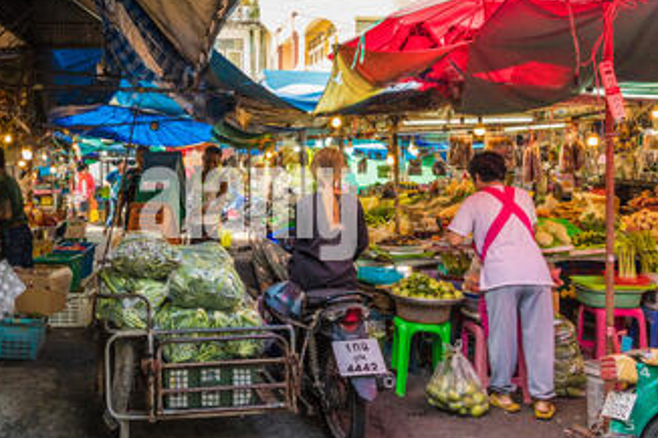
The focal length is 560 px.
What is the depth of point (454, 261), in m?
5.66
